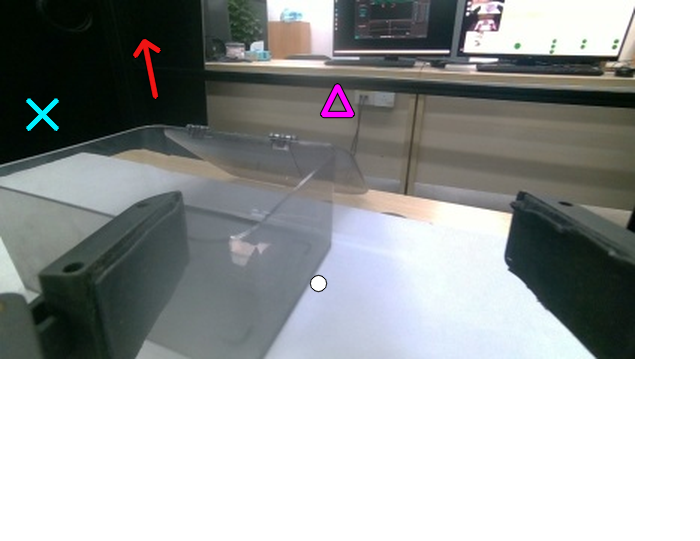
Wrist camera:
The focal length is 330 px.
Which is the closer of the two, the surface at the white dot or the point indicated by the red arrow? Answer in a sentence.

Between the surface at the white dot and the point indicated by the red arrow, the one closer to the camera is the surface at the white dot.

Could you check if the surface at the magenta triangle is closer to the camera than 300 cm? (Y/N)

Y.

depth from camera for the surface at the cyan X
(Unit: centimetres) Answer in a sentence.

The surface at the cyan X appears at a camera distance of 120 cm.

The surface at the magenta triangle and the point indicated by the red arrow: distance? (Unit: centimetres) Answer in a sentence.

Between the surface at the magenta triangle and the point indicated by the red arrow, the distance is 85 cm.

